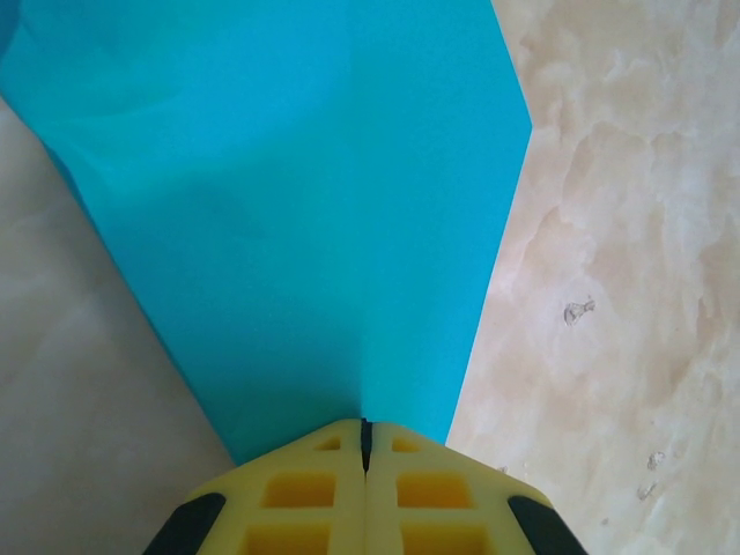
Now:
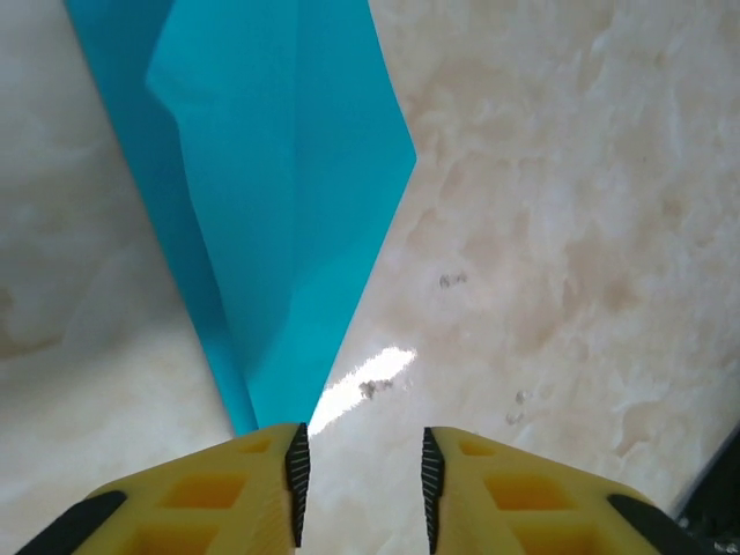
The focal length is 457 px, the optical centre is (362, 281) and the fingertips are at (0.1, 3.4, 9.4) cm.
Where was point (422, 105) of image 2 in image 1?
[542, 54]
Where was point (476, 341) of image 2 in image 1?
[605, 391]
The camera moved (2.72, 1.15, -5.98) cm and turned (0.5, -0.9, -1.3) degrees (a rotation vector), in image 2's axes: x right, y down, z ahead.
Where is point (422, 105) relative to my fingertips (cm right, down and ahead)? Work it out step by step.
In image 1: (542, 54)
Lens distortion: small
Without the rotation = (542, 54) rotated by (-0.5, 0.9, 1.3) degrees = (555, 62)
Disparity in x = 555 − 422 = 133 px
Pixels from centre = 555 − 362 = 193 px
Depth = (focal length × move right − pixels from centre × move ahead) / disparity = (457 × 2.72 − 193 × (-5.98)) / 133 = (1243.04 − (-1154.14)) / 133 = 2397.18 / 133 = 18.0 cm
Right of the camera = (x − centre x) × depth / focal length = (422 − 362) × 18.0 / 457 = 2.4 cm
Down from the camera = (y − centre y) × depth / focal length = (105 − 281) × 18.0 / 457 = -6.9 cm
Offset = (right, down, depth) − fingertips = (2.4, -6.9, 18.0) − (0.1, 3.4, 9.4) = (2.3, -10.3, 8.6) cm
If I closed now, would that point be between the fingertips? no
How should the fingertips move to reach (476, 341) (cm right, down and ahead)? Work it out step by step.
In image 1: (605, 391)
Lens distortion: small
Without the rotation = (605, 391) rotated by (-0.5, 0.9, 1.3) degrees = (612, 402)
Disparity in x = 612 − 476 = 136 px
Pixels from centre = 612 − 362 = 250 px
Depth = (focal length × move right − pixels from centre × move ahead) / disparity = (457 × 2.72 − 250 × (-5.98)) / 136 = (1243.04 − (-1495)) / 136 = 2738.04 / 136 = 20.1 cm
Right of the camera = (x − centre x) × depth / focal length = (476 − 362) × 20.1 / 457 = 5.0 cm
Down from the camera = (y − centre y) × depth / focal length = (341 − 281) × 20.1 / 457 = 2.6 cm
Offset = (right, down, depth) − fingertips = (5.0, 2.6, 20.1) − (0.1, 3.4, 9.4) = (4.9, -0.8, 10.7) cm
If I closed now, would that point be between the fingertips? no
